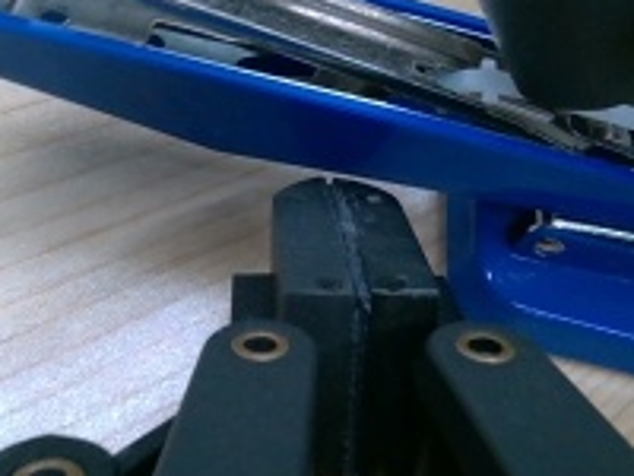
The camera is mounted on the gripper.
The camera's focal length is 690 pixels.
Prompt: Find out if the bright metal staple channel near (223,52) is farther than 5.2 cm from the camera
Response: Yes.

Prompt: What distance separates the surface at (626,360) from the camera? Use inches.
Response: 4.6 in.

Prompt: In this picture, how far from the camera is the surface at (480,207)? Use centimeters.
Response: 11.8 cm.

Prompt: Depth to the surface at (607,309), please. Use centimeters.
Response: 11.5 cm.

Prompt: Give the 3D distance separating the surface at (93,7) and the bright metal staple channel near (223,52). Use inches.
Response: 0.7 in.

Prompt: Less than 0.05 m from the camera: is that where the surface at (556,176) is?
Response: No.

